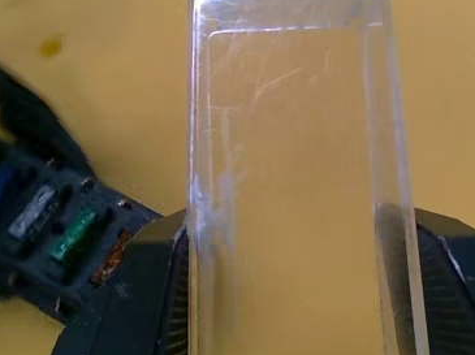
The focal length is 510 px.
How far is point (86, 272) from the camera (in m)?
0.173
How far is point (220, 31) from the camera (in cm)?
10.5
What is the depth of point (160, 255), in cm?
7.4
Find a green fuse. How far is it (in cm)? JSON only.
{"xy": [67, 250], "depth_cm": 17.1}
